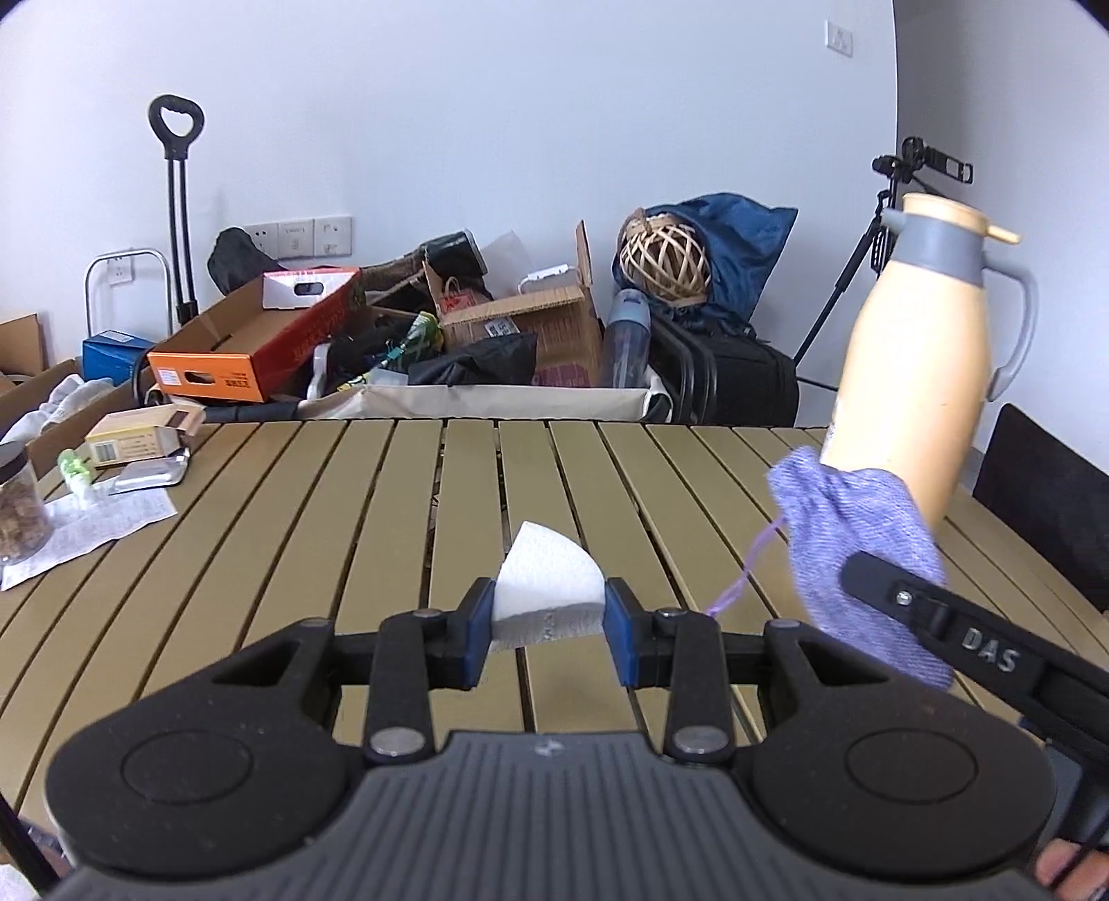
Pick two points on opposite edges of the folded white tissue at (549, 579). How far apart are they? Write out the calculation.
Physical size ≈ 3.4 cm
Edge pixels: (546, 640), (552, 531)
Size in the image = √((552 − 546)² + (640 − 531)²) = 109 px
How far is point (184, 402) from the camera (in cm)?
62.1
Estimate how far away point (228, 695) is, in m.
0.061
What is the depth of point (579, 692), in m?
0.269
